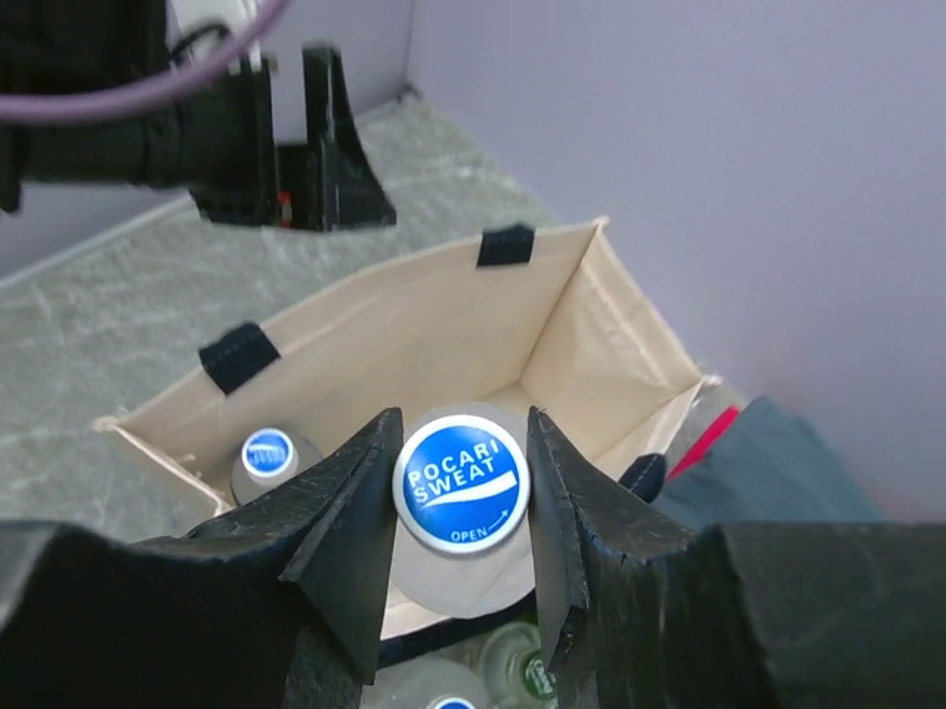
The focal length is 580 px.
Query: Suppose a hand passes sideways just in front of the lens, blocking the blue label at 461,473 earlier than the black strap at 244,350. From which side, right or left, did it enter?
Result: Right.
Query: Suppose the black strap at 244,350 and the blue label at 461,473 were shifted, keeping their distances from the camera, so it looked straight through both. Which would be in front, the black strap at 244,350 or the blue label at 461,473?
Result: The blue label.
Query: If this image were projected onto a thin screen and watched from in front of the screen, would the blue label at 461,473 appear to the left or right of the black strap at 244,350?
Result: Right.
